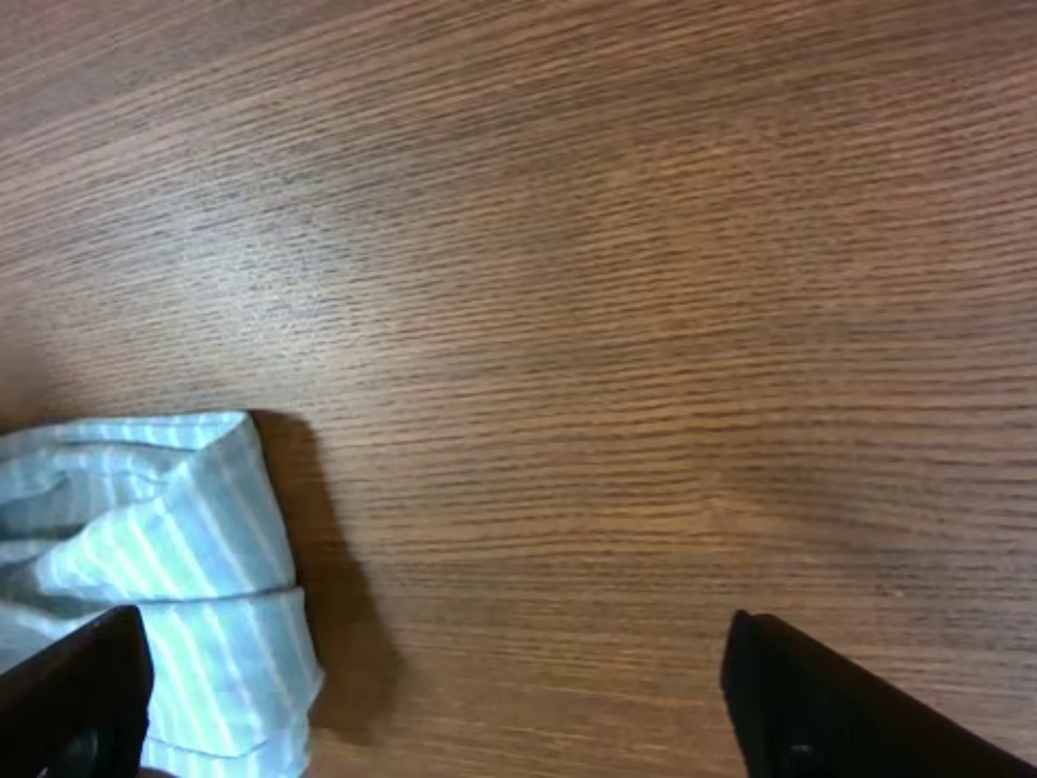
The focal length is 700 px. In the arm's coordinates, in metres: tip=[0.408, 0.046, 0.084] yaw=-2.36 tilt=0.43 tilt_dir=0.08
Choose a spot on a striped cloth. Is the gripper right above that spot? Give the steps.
Striped cloth: pixel (16, 517)
Spot straight below the gripper: (574, 467)
Offset right in the picture ≈ -0.181 m
Offset up in the picture ≈ -0.032 m
Picture right, in the arm's axes = (cos(yaw), sin(yaw)) = (cos(-2.36), sin(-2.36)) = (-0.710, -0.704)
Picture up, in the arm's axes = (-sin(yaw), cos(yaw)) = (0.704, -0.710)
Move = offset right * picture right + offset up * picture up = -0.181 * (-0.710, -0.704) + (-0.032) * (0.704, -0.710) = (0.106, 0.150) m
New position = tip + move = (0.408, 0.046) + (0.106, 0.150) = (0.514, 0.196) m
Distance to move = sqrt(0.106^2 + 0.150^2) = 0.184 m
Lined up (within 0.02 m)? 0.184 >= 0.02, so no
